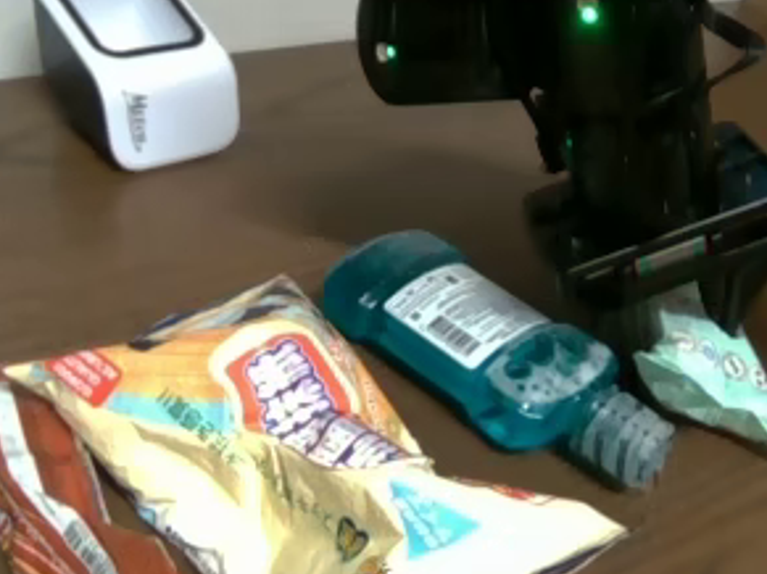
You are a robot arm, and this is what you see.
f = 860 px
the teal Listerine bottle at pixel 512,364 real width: 6 centimeters
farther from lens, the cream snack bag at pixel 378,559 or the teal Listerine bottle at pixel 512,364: The teal Listerine bottle
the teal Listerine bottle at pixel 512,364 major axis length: 17 centimeters
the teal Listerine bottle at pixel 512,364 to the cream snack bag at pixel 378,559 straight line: 14 centimeters
